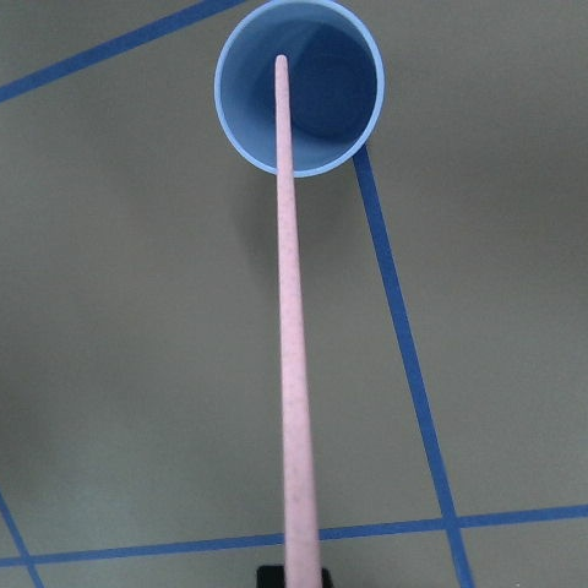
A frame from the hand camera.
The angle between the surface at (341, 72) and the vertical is 88 degrees.
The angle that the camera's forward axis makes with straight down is 21 degrees.
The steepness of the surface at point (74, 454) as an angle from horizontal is 0 degrees.
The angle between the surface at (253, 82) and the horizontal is 82 degrees.
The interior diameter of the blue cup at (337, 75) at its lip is 74mm.
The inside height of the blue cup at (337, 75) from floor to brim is 102mm.
